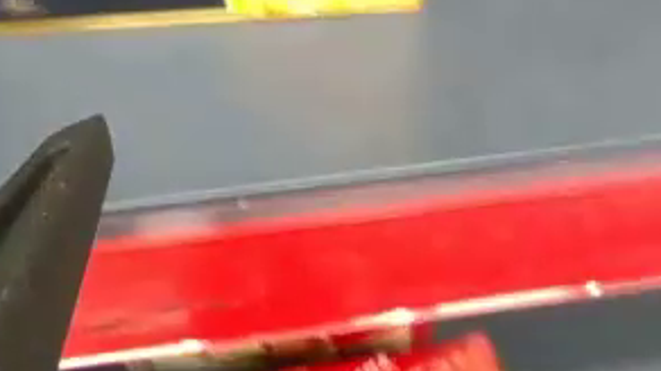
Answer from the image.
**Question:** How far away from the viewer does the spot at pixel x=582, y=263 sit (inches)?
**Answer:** about 9.2 in

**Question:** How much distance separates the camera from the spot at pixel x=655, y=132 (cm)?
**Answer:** about 23.0 cm

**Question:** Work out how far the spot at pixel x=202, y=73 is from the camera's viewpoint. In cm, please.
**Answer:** about 24.7 cm

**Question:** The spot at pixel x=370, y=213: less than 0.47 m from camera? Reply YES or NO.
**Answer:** YES

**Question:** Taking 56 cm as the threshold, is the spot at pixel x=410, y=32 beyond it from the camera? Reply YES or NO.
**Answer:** NO

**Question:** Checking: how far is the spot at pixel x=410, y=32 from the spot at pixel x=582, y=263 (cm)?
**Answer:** about 9.8 cm

